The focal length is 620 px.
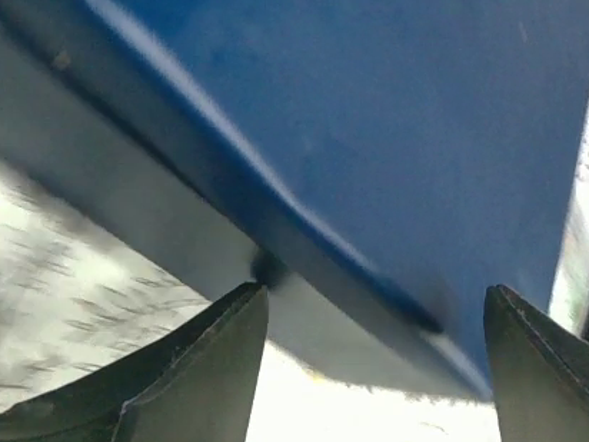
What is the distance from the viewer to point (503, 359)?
4.68 inches

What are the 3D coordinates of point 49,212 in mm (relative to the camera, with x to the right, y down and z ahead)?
(-56, -2, 151)

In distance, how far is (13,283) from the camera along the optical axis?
0.474 ft

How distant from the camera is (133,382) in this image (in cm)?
8.9

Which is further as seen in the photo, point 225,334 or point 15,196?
point 15,196

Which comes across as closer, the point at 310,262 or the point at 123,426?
the point at 123,426

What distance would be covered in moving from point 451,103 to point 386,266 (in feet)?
0.162

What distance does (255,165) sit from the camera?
0.108 meters

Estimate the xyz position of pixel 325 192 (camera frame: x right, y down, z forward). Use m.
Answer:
(0.006, -0.005, 0.118)

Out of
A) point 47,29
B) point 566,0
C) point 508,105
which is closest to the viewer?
point 47,29

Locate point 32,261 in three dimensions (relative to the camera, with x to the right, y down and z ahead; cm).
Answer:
(-5.8, 0.9, 14.8)

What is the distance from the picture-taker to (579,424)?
7.4 centimetres

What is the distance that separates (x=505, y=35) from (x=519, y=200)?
50 millimetres

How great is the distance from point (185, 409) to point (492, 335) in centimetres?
7.2

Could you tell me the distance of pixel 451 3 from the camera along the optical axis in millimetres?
156

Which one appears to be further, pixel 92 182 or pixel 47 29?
pixel 92 182

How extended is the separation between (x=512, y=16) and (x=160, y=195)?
0.124 metres

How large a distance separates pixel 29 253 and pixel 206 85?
0.070 metres

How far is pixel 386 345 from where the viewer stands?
14.7 cm

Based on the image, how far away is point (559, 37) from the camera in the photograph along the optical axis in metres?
0.208

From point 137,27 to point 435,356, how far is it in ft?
0.320

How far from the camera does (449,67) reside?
0.153 metres

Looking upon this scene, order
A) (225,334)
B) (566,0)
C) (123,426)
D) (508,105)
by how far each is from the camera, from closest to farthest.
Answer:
(123,426), (225,334), (508,105), (566,0)
